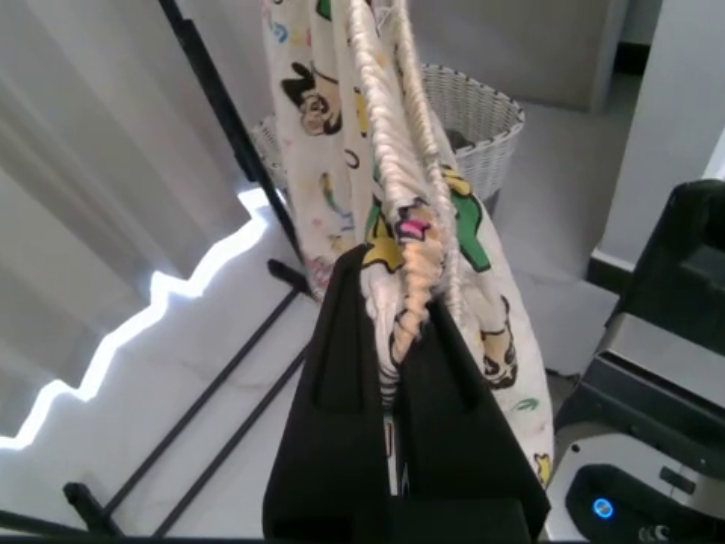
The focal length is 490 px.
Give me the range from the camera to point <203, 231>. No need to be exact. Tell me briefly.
Approximately 52 inches.
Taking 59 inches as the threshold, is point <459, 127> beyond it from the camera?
No.
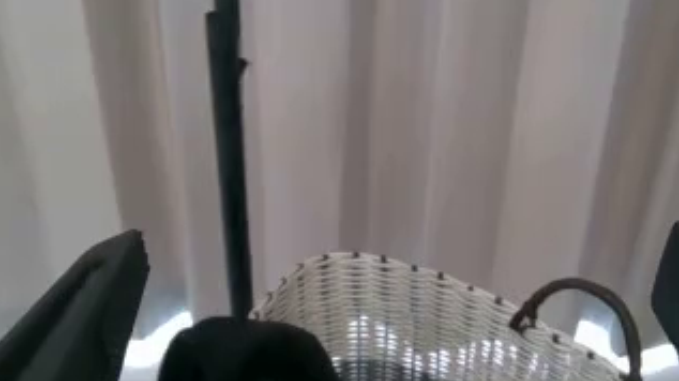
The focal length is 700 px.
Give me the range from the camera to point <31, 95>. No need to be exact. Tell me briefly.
Approximately 39 inches.
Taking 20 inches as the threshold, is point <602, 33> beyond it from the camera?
Yes.
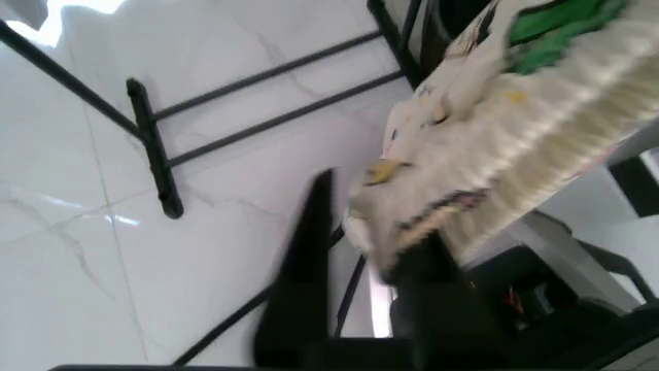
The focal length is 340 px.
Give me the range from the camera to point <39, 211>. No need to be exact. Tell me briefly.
Approximately 33 inches.
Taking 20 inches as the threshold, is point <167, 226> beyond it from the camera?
Yes.
